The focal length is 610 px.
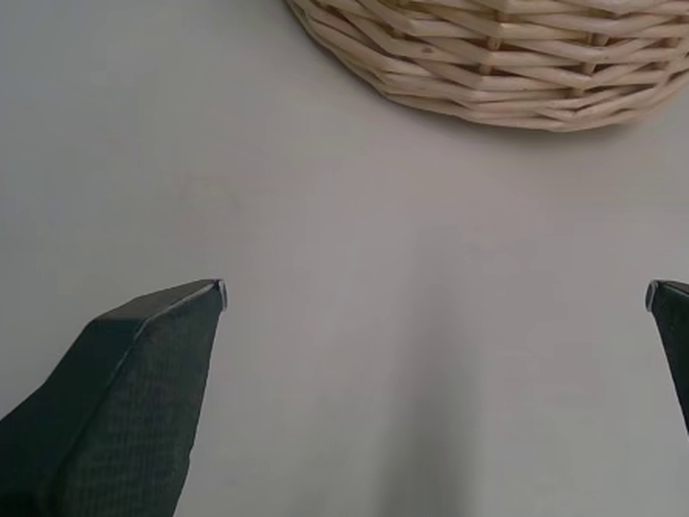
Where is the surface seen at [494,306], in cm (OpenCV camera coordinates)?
(4.4, 1.4, 17.8)

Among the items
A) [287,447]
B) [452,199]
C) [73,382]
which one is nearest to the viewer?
[73,382]

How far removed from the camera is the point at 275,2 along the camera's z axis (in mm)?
246

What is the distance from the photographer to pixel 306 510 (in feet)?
0.44

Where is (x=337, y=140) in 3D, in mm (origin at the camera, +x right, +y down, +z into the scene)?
(-2, -39, 204)

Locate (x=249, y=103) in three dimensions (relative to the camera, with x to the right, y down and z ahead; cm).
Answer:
(-3.2, -5.2, 20.7)

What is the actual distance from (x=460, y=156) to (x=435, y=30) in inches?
1.72

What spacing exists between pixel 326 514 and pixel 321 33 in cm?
16.0

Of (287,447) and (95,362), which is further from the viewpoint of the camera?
(287,447)

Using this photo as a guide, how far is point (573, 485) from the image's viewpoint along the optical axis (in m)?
0.15

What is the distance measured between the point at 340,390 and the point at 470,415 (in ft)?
0.11

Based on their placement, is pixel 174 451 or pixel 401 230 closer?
pixel 174 451

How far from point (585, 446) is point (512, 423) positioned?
0.02 meters

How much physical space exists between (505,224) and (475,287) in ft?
0.09

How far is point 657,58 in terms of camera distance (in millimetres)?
202

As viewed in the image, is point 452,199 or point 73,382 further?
point 452,199

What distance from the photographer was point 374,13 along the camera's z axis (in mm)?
198

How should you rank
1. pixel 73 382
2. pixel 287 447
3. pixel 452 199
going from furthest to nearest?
pixel 452 199
pixel 287 447
pixel 73 382

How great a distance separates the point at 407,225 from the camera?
189mm

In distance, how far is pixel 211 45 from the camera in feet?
0.72

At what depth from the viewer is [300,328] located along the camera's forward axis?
162 mm

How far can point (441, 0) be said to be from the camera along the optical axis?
182mm

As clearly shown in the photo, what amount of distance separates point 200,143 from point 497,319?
0.10m
